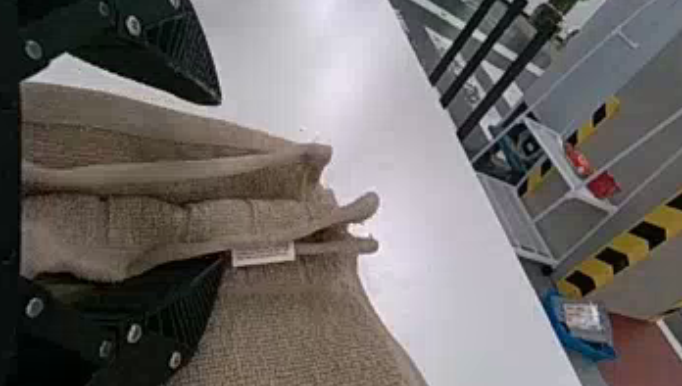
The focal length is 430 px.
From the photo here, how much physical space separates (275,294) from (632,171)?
2.078 metres

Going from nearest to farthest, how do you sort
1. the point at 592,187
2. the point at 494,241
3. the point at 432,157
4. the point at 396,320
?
the point at 396,320
the point at 494,241
the point at 432,157
the point at 592,187

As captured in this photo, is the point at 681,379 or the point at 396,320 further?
the point at 681,379

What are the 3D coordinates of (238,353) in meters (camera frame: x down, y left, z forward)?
(0.071, 0.045, 0.195)

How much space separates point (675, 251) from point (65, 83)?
7.512ft

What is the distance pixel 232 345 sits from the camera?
7.76 inches

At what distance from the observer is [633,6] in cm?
203.5

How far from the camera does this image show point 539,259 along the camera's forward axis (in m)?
1.969

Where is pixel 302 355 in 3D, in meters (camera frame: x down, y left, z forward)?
(0.077, 0.018, 0.207)

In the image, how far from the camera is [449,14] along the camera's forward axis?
5.588m

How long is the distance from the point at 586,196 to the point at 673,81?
0.703 m

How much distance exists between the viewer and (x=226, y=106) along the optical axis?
33.1 centimetres

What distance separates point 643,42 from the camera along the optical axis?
75.37 inches

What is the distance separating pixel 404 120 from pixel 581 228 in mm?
1854

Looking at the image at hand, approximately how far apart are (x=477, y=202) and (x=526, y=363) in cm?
17.0

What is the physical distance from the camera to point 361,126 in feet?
1.366

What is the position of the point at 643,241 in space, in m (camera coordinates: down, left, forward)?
(0.213, -1.303, 1.726)

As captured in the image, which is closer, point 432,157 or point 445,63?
point 432,157

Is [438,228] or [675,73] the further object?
[675,73]

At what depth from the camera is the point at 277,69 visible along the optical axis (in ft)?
1.353

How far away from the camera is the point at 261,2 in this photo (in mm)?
508

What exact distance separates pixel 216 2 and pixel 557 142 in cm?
192.8

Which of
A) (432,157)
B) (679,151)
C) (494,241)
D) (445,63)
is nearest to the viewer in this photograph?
(494,241)
